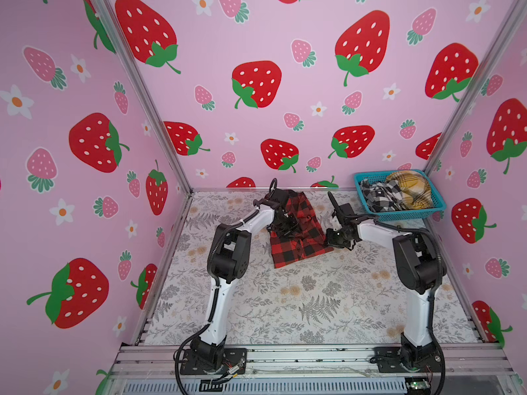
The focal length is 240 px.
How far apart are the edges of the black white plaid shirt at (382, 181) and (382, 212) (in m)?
0.18
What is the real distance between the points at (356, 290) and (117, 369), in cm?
82.5
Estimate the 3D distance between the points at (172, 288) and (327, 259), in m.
0.61
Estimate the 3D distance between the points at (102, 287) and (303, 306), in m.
0.63
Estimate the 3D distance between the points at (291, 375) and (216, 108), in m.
0.97
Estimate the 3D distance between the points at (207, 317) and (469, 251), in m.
0.95
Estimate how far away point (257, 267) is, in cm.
96.0
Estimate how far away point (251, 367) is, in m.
0.74
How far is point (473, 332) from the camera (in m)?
0.82
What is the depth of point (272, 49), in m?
0.80
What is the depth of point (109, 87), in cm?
74.6
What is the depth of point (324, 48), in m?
0.80
